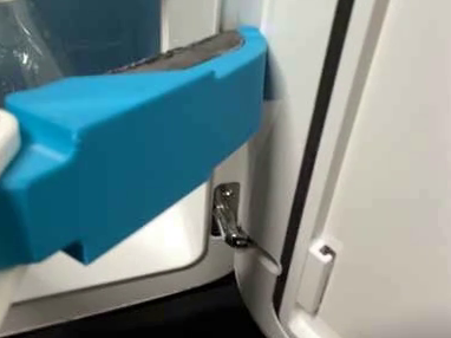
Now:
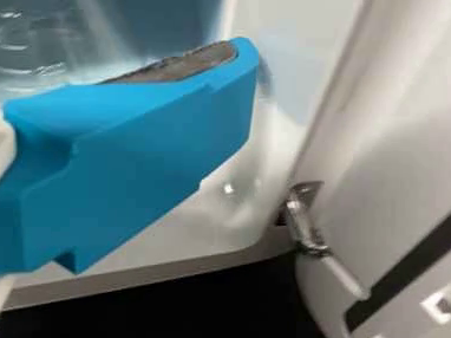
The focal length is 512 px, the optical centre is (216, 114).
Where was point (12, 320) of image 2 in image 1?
out of view
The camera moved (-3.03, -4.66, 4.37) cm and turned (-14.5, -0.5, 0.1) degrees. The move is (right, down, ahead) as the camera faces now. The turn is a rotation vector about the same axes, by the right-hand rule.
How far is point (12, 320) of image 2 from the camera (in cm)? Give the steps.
In image 1: out of view, so can't triangulate
Depth ~ 22.1 cm
